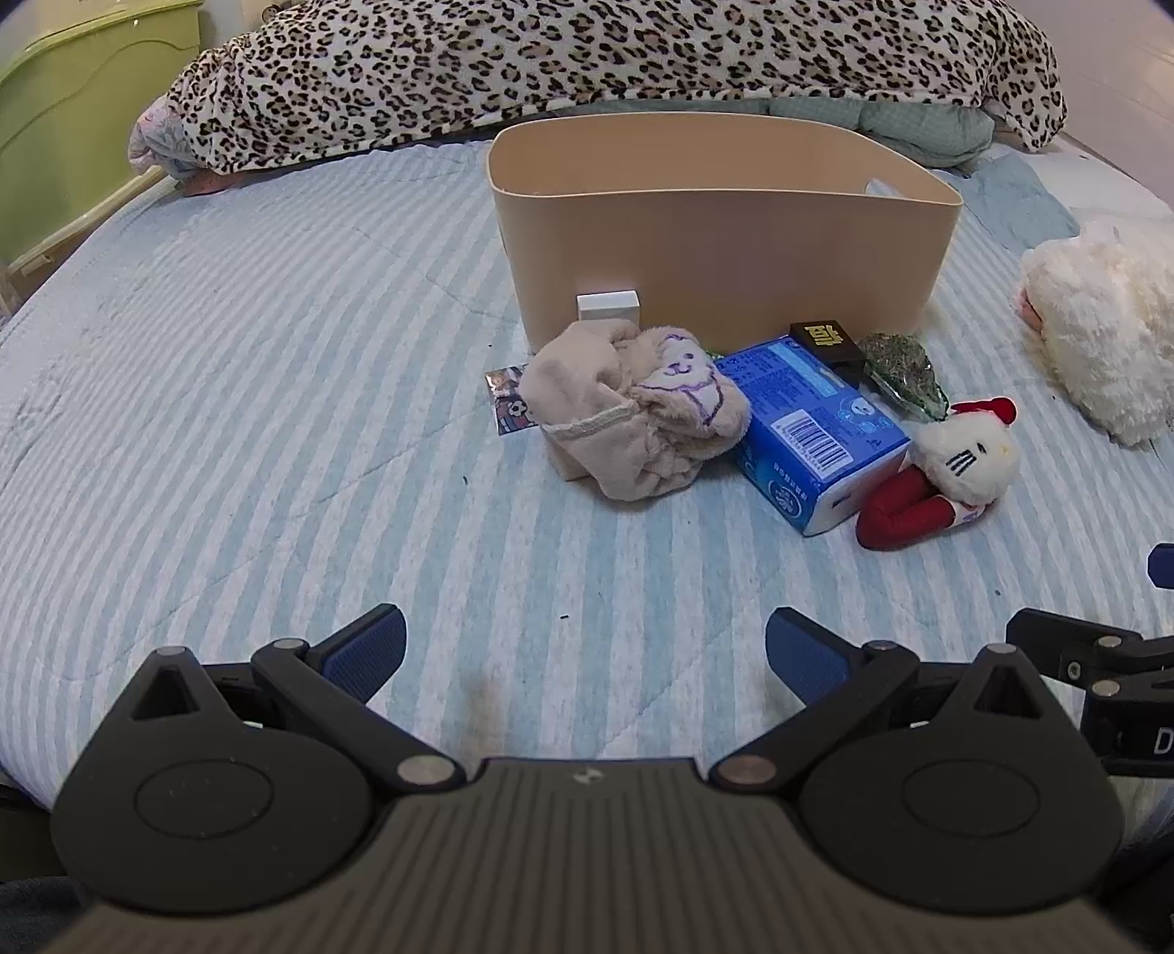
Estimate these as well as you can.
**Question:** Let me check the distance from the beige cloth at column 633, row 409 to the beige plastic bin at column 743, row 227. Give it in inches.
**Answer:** 4.7

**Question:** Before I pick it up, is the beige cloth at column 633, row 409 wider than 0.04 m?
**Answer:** yes

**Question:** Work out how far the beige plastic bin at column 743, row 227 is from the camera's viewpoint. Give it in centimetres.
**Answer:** 24.9

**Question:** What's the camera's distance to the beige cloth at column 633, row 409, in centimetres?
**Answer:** 22.1

